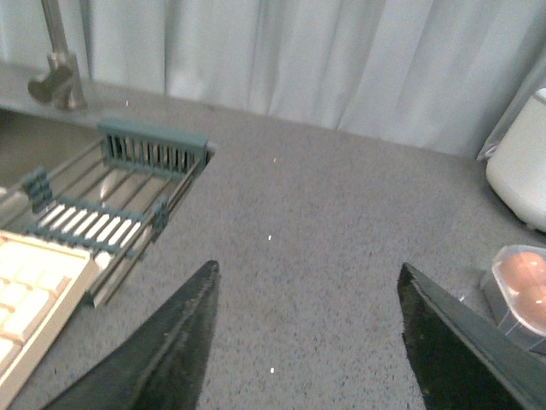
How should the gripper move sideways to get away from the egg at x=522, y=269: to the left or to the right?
Left.

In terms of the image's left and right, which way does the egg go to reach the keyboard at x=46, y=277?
Left.

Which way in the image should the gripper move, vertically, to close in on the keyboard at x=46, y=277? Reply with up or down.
Down.

